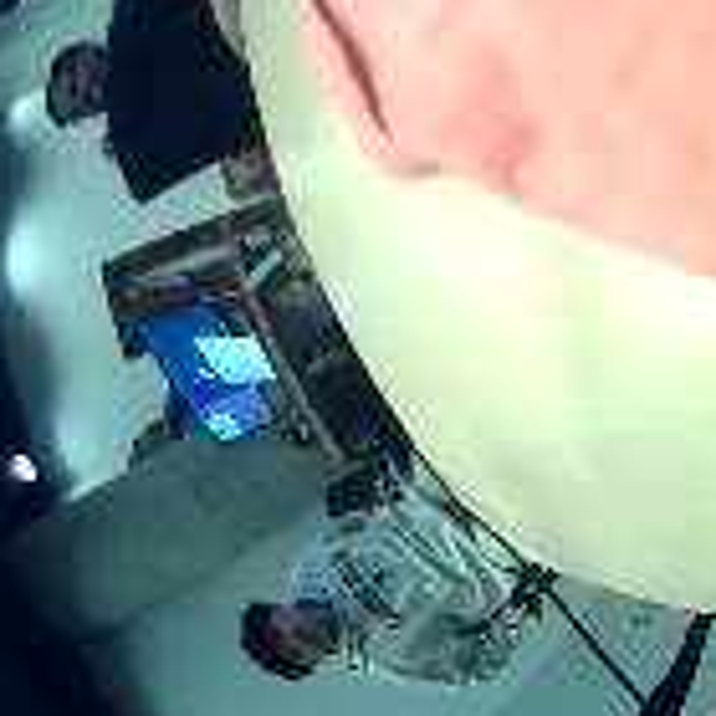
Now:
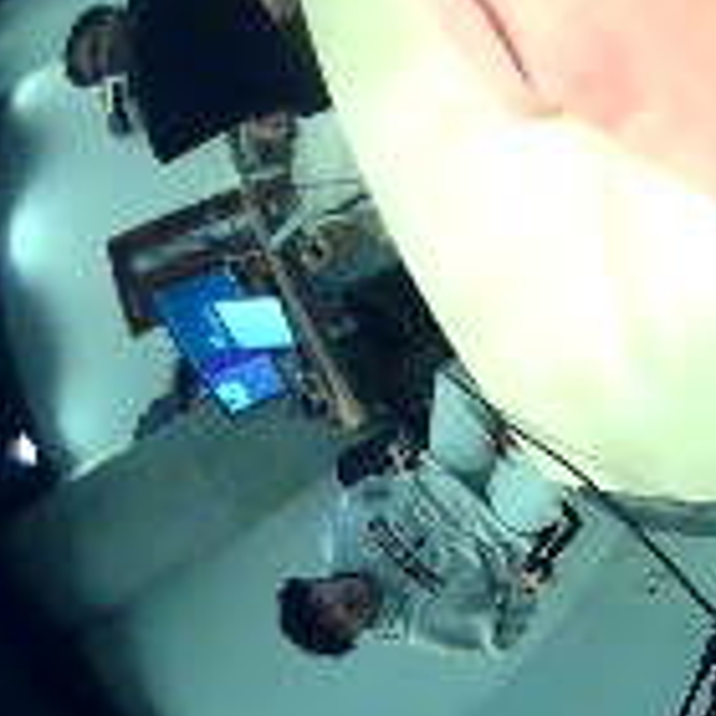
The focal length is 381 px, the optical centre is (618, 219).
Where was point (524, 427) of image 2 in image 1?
[467, 497]
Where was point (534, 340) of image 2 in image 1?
[455, 427]
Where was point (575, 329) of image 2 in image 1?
[485, 428]
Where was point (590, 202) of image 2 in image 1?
[471, 311]
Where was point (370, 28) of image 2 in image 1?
[287, 90]
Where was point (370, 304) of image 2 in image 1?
hidden
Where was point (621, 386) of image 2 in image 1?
[537, 487]
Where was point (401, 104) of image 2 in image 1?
[315, 174]
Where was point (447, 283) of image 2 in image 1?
[377, 356]
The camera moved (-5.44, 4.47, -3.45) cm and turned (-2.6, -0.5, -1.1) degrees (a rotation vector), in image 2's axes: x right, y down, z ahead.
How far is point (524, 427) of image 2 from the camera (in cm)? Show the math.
In image 1: (467, 497)
Lens distortion: too large to triangulate
Depth by eye ≈ 36.0 cm
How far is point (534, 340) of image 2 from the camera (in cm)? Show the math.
In image 1: (455, 427)
Lens distortion: too large to triangulate
Depth by eye ≈ 28.9 cm
